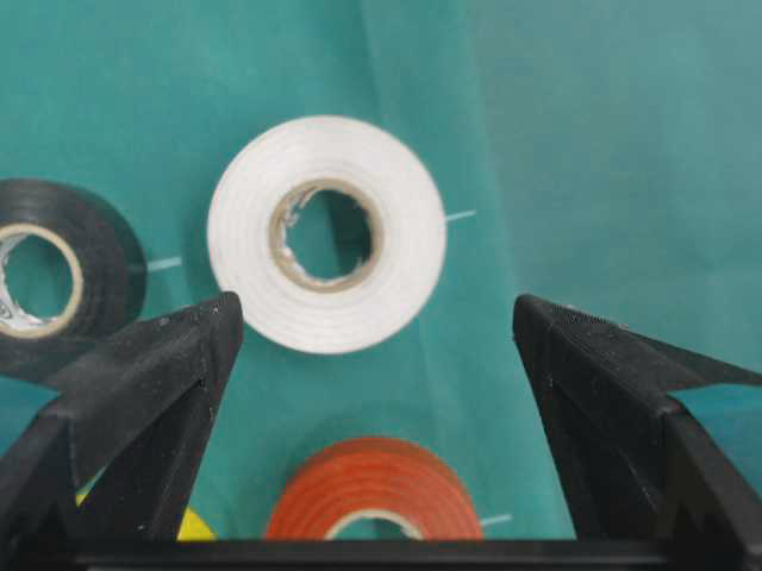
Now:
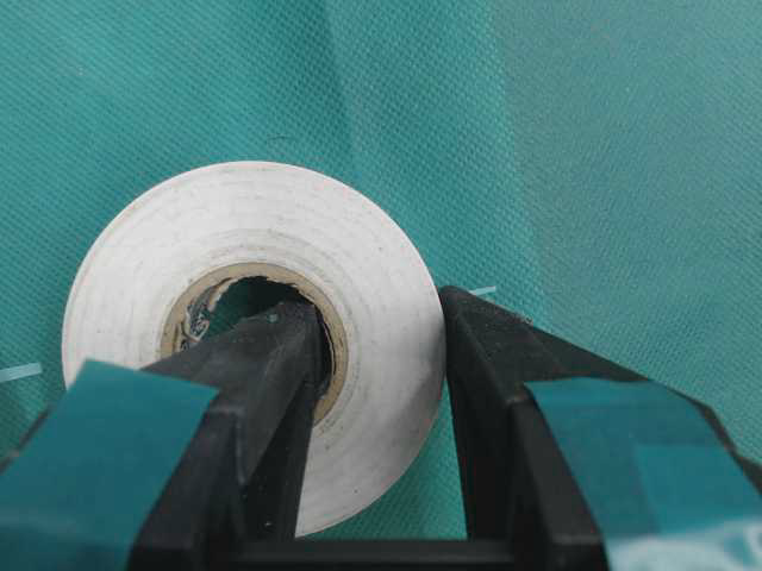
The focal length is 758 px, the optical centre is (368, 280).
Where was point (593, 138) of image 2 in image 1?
[536, 117]
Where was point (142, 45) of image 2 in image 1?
[250, 54]
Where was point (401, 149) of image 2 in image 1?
[413, 121]
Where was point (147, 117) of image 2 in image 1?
[252, 99]
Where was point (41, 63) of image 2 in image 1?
[185, 65]
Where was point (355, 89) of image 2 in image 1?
[384, 83]
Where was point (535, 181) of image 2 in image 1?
[499, 143]
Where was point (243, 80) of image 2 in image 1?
[313, 77]
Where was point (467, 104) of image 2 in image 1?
[455, 93]
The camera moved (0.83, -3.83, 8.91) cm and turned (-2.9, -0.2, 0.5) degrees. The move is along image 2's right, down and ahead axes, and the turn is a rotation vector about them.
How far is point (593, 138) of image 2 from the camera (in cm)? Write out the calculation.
Match in image 1: (536, 117)
Lens distortion: small
Corrected for the turn = (536, 117) rotated by (2.9, 0.2, -0.5) degrees = (539, 75)
Shift in y = 75 - 138 = -63 px
Pixels from centre = 75 - 280 = -205 px
Depth = (focal length * move down - pixels from centre * move ahead) / shift = (758 * (-3.83) - (-205) * 8.91) / (-63) = (-2903.14 - (-1826.55)) / (-63) = -1076.59 / (-63) = 17.1 cm
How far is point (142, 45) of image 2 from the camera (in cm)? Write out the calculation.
Match in image 1: (250, 54)
Lens distortion: small
Corrected for the turn = (250, 54) rotated by (2.9, 0.2, -0.5) degrees = (249, 13)
Shift in x = 249 - 142 = 107 px
Pixels from centre = 249 - 368 = -119 px
Depth = (focal length * move right - pixels from centre * move ahead) / shift = (758 * 0.83 - (-119) * 8.91) / 107 = (629.14 - (-1060.29)) / 107 = 1689.43 / 107 = 15.8 cm
